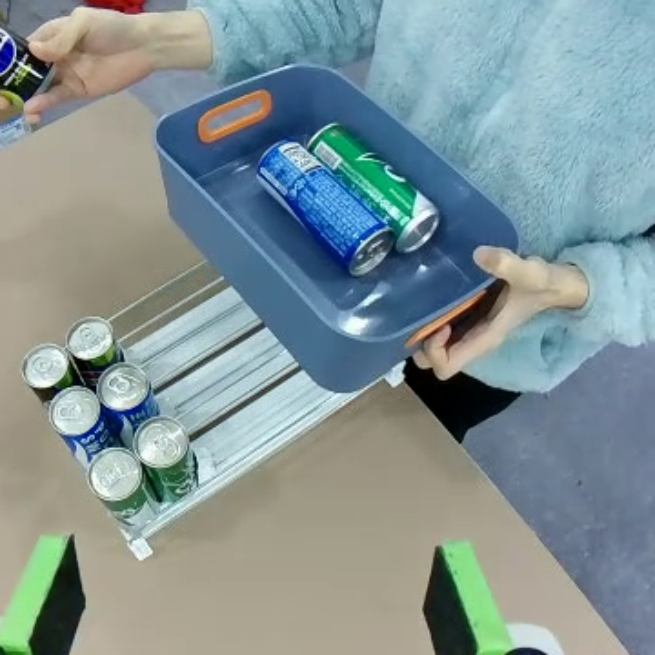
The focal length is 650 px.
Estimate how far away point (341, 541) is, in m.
0.699
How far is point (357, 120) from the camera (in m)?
0.575
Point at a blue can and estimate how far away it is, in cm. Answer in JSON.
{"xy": [355, 237], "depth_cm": 51.1}
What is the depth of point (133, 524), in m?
0.681
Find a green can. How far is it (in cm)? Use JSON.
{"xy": [392, 197], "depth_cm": 52.8}
